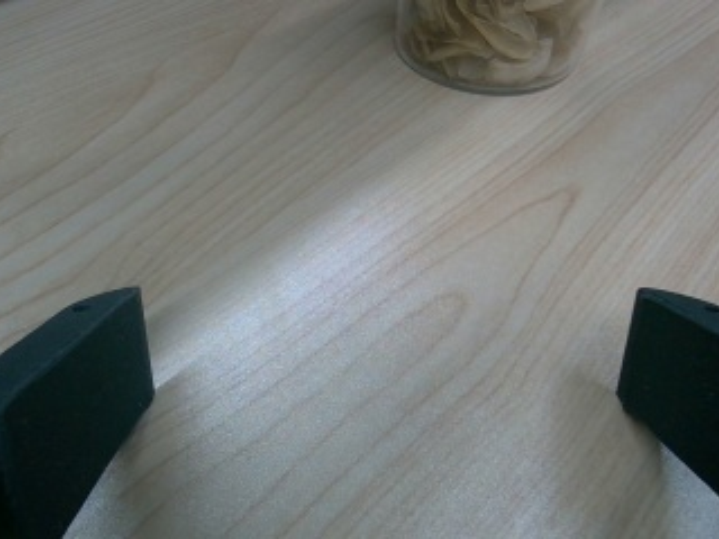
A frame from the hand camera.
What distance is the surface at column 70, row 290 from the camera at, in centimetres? 11.7cm
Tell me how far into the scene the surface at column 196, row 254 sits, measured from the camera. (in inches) 4.9in
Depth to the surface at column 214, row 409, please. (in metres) 0.101m
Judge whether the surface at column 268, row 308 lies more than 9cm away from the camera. yes
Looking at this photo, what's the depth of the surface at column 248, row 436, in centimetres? 9.8cm
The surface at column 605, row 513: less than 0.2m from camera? yes
